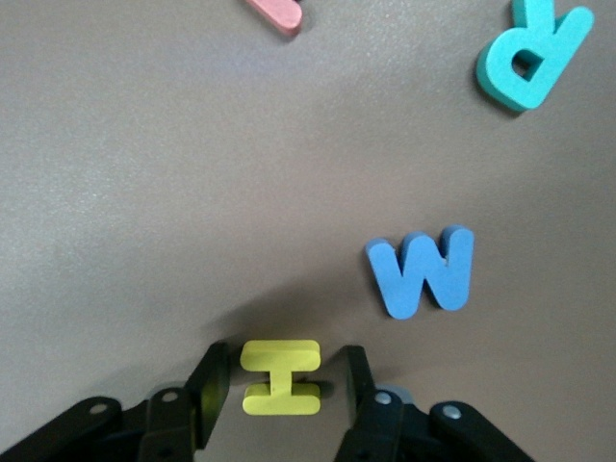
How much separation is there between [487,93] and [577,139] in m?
0.04

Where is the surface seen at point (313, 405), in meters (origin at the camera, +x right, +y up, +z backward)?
(0.001, -0.068, -0.148)

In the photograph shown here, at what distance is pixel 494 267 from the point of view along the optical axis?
0.14 metres

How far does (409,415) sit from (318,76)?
114mm

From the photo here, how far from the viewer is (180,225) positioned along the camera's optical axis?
0.14 m

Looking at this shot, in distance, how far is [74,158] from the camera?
13.3 centimetres

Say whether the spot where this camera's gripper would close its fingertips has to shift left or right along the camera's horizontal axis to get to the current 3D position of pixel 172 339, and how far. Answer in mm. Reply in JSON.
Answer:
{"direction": "left", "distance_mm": 46}

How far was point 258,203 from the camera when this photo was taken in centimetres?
13.8

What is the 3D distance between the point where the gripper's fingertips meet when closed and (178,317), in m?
0.05

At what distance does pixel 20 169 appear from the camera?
0.440 feet

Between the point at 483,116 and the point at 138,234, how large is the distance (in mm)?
134

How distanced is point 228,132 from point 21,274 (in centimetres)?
9.8

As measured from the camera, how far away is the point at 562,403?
159mm

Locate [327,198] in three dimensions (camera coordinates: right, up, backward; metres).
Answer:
(0.006, 0.013, -0.138)

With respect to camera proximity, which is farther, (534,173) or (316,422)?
(316,422)

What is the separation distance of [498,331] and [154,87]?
160 millimetres

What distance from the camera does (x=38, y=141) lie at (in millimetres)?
132

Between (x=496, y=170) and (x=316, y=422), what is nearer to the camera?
(x=496, y=170)

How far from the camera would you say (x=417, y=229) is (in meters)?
0.14

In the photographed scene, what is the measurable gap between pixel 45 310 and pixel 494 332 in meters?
0.18

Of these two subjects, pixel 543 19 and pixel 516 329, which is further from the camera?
pixel 516 329

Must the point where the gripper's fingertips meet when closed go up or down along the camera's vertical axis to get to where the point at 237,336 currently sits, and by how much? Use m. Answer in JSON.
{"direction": "up", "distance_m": 0.021}

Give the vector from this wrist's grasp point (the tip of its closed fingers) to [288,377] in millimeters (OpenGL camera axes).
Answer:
(1, 7, 19)

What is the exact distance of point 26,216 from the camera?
138 millimetres

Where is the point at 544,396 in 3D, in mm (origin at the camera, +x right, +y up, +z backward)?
(99, -69, -158)
